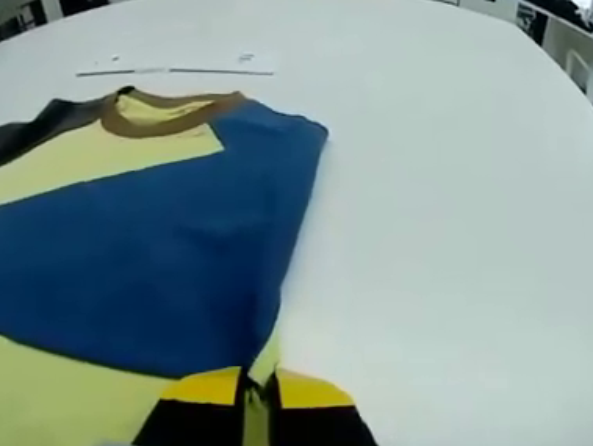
As far as I can tell, the yellow shirt at pixel (0, 395) is 97 millimetres from the camera.
As far as I can tell, the big white table at pixel (485, 207) is 183 millimetres from the camera.
As far as I can tell, the blue sleeve panel at pixel (125, 229) is 156 millimetres from the camera.
As far as I can tell, the spot at pixel (132, 75) is 327 millimetres from the camera.
As far as I can tell, the spot at pixel (241, 227) is 157 millimetres from the camera.
As far as I can tell, the spot at pixel (279, 124) is 214 millimetres from the camera.
